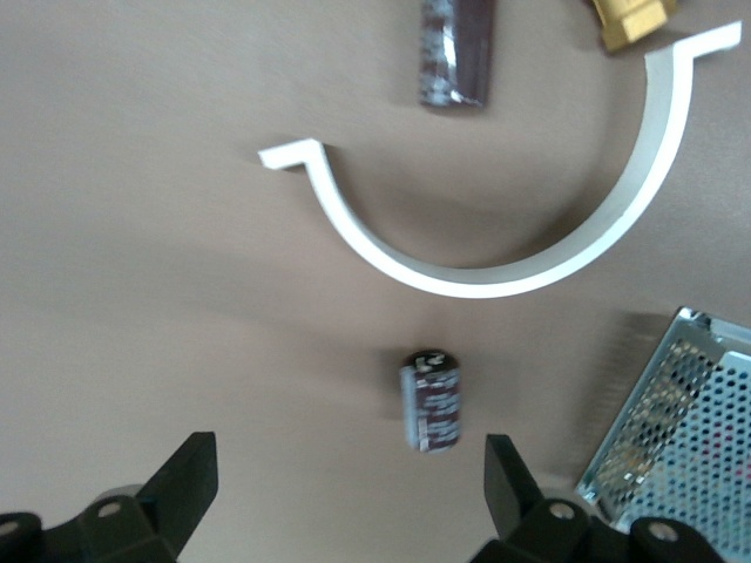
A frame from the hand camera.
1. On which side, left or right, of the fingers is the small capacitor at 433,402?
For the small capacitor at 433,402, it's right.
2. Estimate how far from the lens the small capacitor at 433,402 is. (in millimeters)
Roughly 231 mm from the viewpoint.
